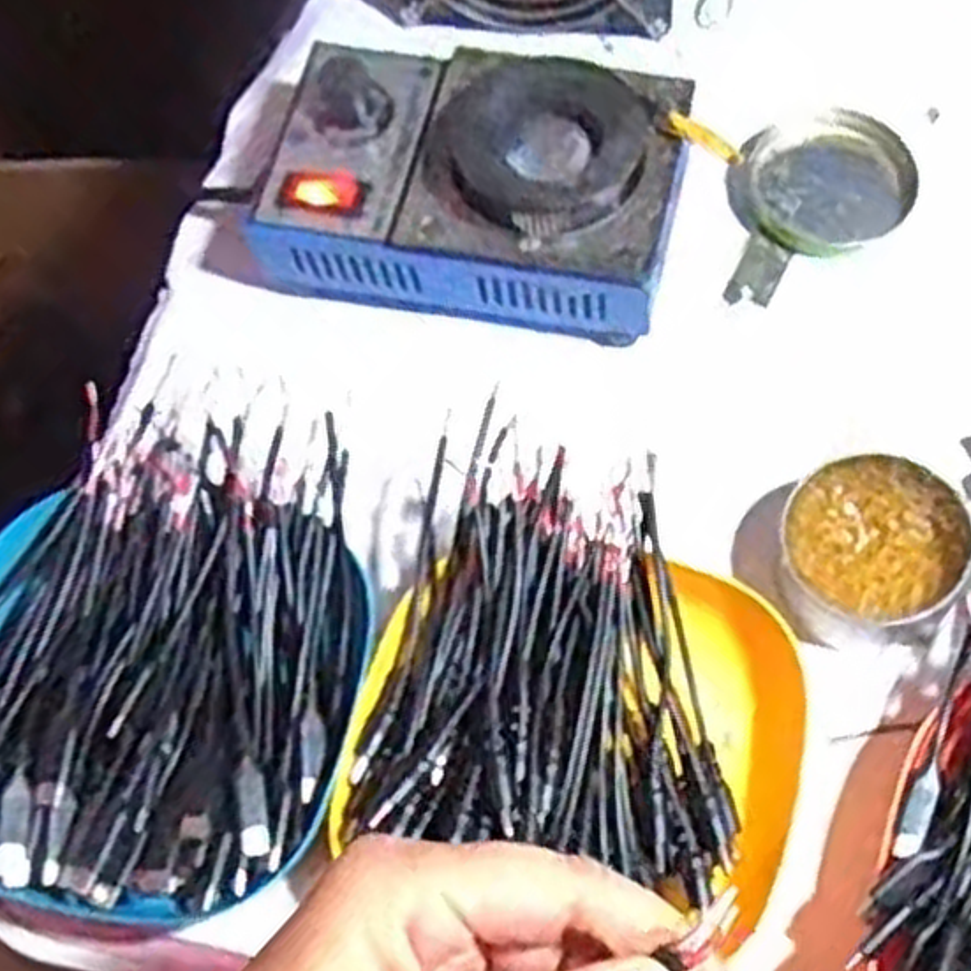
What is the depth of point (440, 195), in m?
0.443
